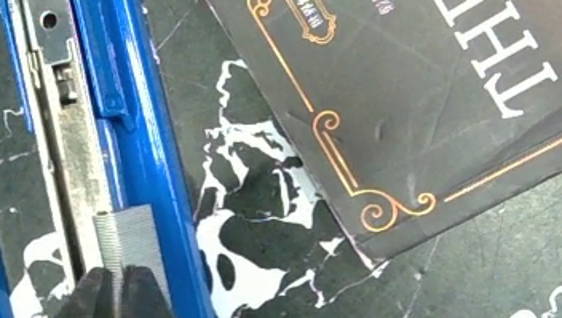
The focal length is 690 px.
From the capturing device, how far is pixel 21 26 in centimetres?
15.9

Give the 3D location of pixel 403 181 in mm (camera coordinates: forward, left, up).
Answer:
(170, -27, -6)

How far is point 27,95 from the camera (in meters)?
0.161

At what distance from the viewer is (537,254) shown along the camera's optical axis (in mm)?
178

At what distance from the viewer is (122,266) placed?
0.153 metres

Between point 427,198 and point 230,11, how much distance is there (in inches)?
2.52

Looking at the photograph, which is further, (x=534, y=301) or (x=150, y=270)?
(x=534, y=301)

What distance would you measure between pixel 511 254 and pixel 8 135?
0.136 metres

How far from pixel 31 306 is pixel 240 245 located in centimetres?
6.6

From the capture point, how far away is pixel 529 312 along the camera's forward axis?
0.179 metres

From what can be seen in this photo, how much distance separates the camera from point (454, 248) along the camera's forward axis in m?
0.179

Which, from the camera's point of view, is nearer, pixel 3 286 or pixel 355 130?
pixel 355 130

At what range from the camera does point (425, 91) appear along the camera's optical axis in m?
0.168

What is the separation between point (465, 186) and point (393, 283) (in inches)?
1.23

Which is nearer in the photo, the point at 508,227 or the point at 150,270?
the point at 150,270

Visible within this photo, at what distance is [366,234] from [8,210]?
0.330ft

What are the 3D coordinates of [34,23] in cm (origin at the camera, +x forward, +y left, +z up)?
(15.9, 5.9, 3.2)

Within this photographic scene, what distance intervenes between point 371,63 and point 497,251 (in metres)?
0.055

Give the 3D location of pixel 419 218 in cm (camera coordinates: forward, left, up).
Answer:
(17.0, -3.1, -1.4)

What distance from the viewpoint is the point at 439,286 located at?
0.180 meters

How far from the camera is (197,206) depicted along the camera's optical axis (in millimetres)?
185
